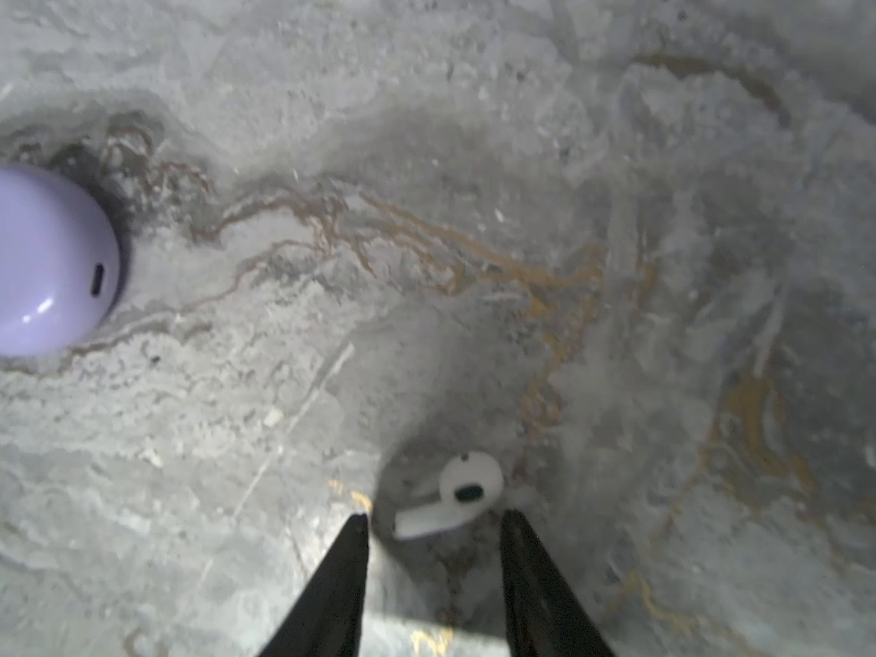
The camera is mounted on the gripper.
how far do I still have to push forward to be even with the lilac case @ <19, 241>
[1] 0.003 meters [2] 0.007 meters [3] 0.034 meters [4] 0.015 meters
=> [3] 0.034 meters
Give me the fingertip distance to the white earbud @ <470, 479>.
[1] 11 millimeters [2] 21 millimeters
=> [2] 21 millimeters
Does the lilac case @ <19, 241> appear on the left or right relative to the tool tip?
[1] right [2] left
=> [2] left
